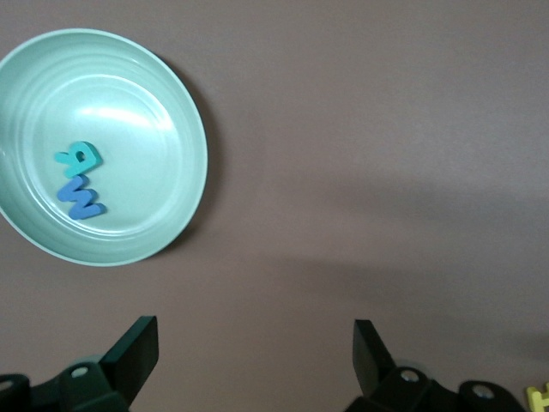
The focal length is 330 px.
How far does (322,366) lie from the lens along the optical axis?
13.70 inches

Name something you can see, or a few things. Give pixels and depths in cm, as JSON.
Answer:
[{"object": "mint plate", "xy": [184, 112], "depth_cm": 28.3}]

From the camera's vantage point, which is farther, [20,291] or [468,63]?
[20,291]

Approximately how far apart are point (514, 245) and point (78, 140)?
1.391ft

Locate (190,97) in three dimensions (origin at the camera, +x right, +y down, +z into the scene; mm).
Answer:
(-71, -91, 268)

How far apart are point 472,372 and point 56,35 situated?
1.644 ft

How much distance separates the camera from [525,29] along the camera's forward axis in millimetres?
284

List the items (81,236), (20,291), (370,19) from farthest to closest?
1. (20,291)
2. (81,236)
3. (370,19)

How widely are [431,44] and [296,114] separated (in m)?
0.132

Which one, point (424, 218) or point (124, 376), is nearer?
point (124, 376)

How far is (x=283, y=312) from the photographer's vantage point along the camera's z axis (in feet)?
1.104

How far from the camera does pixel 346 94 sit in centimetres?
29.6

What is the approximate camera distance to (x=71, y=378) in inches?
3.95

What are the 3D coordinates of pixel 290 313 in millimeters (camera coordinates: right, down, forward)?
(13, 105, 337)

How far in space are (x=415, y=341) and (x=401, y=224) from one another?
127 millimetres

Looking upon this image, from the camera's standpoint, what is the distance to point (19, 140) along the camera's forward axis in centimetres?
29.6

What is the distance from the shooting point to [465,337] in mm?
341

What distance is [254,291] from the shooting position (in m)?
0.332
